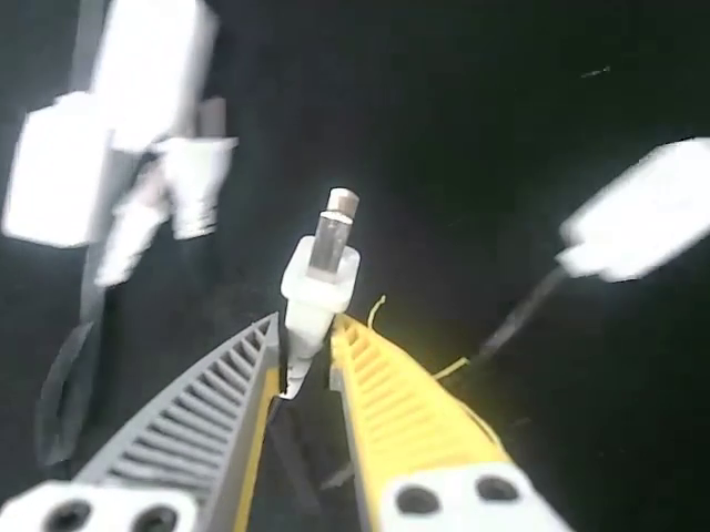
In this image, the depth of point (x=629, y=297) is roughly 0.197 metres.
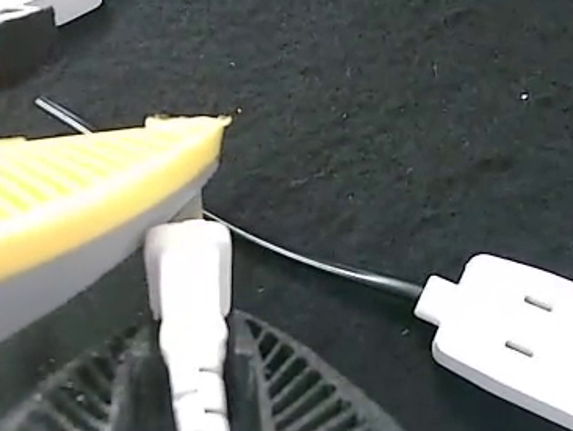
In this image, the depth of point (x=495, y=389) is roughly 0.170 metres.
